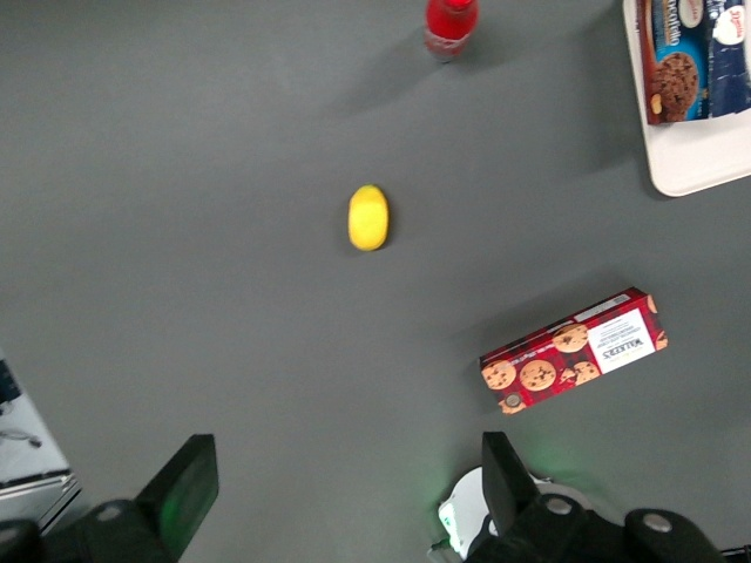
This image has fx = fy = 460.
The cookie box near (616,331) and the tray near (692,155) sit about 8.4 inches from each other.
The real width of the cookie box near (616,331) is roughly 3.1 inches.
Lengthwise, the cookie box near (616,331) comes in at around 8.3 inches.
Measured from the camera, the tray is 20.0 inches away.
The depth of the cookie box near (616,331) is 20.6 inches.
